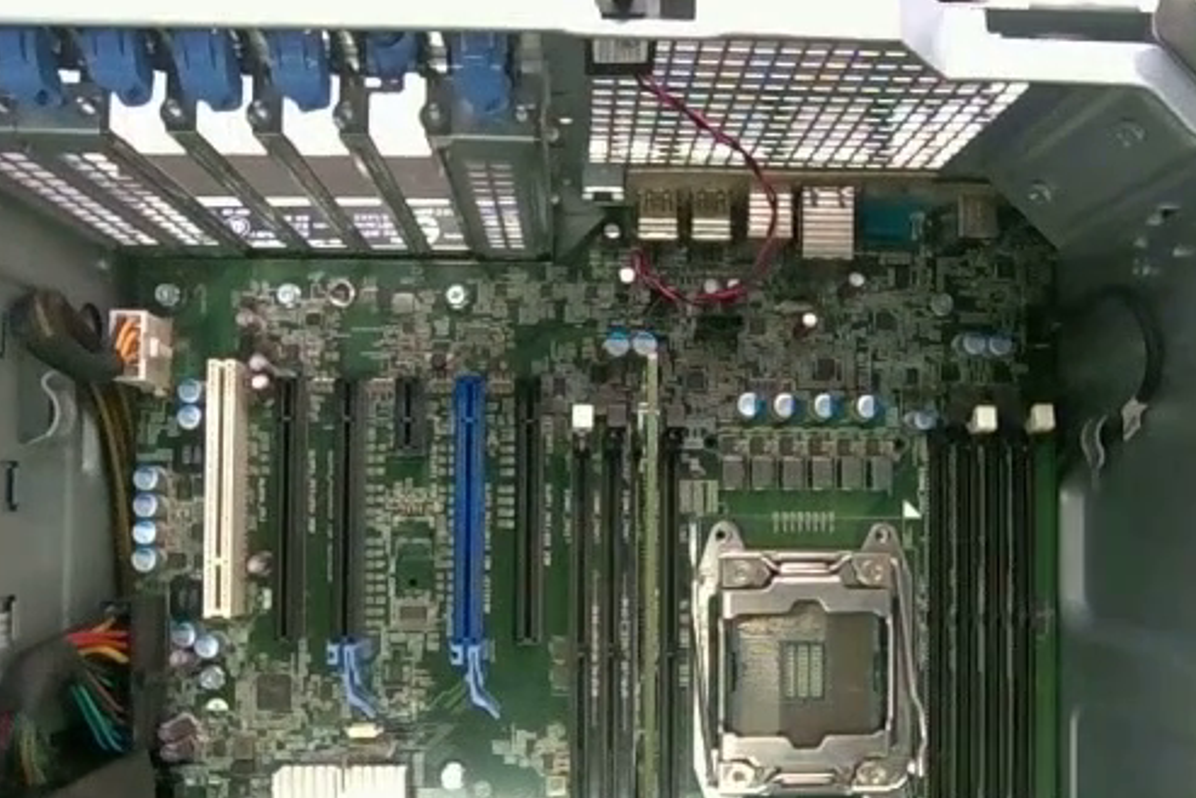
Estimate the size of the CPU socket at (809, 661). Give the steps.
Real size: about 8.3 cm
Edges: (809, 551), (809, 794)
Size in the image = 794 - 551 = 243 px
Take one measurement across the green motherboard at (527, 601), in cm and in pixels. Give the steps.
Real size: about 26.1 cm
Edges: (177, 618), (931, 583)
Size in the image = sqrt((931 - 177)^2 + (618 - 583)^2) = 755 px
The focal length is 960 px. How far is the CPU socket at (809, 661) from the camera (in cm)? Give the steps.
Distance = focal length * real size / size in the image = 960 * 8.3 / 243 = 32.8 cm
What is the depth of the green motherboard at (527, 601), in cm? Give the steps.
Distance = focal length * real size / size in the image = 960 * 26.1 / 755 = 33.2 cm
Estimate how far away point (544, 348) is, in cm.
33.4
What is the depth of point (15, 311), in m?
0.268
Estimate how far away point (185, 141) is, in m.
0.233
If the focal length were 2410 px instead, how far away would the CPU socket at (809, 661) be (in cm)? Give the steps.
Distance = focal length * real size / size in the image = 2410 * 8.3 / 243 = 82.3 cm
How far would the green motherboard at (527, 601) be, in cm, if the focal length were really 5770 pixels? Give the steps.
Distance = focal length * real size / size in the image = 5770 * 26.1 / 755 = 199.5 cm
